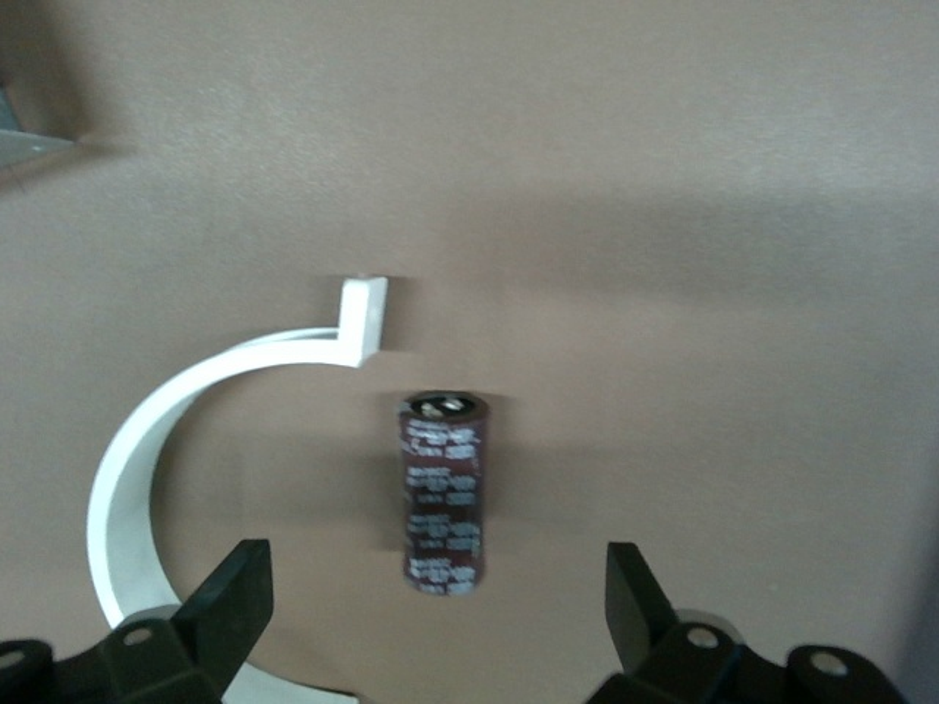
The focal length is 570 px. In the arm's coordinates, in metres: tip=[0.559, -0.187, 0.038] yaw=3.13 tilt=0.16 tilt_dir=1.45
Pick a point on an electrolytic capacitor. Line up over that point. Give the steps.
Electrolytic capacitor: at (443, 492)
Where the gripper would land: (442, 539)
Offset right in the picture ≈ 0.001 m
Offset up in the picture ≈ 0.017 m
Picture right, in the arm's axes = (cos(yaw), sin(yaw)) = (cos(3.13), sin(3.13)) = (-1.000, 0.012)
Picture up, in the arm's axes = (-sin(yaw), cos(yaw)) = (-0.012, -1.000)
Move = offset right · picture right + offset up · picture up = 0.001 · (-1.000, 0.012) + 0.017 · (-0.012, -1.000) = (-0.001, -0.017) m
New position = tip + move = (0.559, -0.187) + (-0.001, -0.017) = (0.558, -0.204) m
Distance to move = √((-0.001)² + (-0.017)²) = 0.017 m
Lined up already (within 0.02 m)? 0.017 < 0.02, so yes
